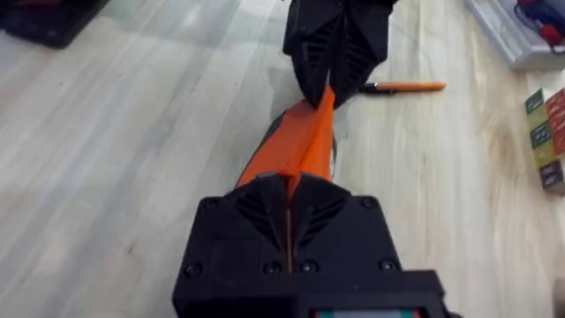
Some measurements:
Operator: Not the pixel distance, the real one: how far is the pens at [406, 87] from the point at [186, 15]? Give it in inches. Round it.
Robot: 12 in
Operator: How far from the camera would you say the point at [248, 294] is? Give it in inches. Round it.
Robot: 4 in
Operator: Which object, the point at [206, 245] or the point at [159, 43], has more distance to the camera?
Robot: the point at [159, 43]
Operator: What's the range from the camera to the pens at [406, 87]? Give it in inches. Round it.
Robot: 17 in
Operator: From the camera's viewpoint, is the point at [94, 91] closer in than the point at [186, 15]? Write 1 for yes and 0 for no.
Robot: 1
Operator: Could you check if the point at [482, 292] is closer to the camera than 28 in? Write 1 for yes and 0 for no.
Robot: 1
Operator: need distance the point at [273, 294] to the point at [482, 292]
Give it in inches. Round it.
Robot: 12 in
